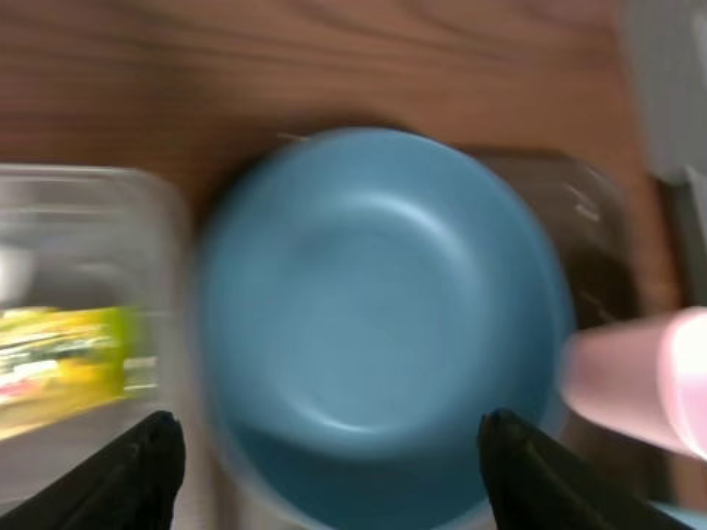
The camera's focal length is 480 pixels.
Prompt: Say the depth of the spot at x=351, y=382. (Unit: centimeters) Answer in a sentence.
Response: From the lens, the spot at x=351, y=382 is about 27.3cm away.

Prompt: Is the spot at x=124, y=460 nearer to the point the photo was taken from than the spot at x=507, y=293? Answer yes or no.
Response: yes

Prompt: How far off is the spot at x=43, y=324 from the spot at x=398, y=474? (Unit: centimeters) Answer in a sentence.
Response: Going straight from the spot at x=398, y=474 to the spot at x=43, y=324 covers 19.1cm.

Prompt: Guess how far the spot at x=43, y=324 is from the lens. (Unit: centimeters) Answer in a sentence.
Response: Along the camera's viewing axis, the spot at x=43, y=324 is 20.2cm out.

Prompt: Between the spot at x=117, y=189 and the spot at x=124, y=460, how far is it? (Unit: centimeters) Tell me briefly.
Response: Straight-line distance, the spot at x=124, y=460 to the spot at x=117, y=189: 21.4cm.

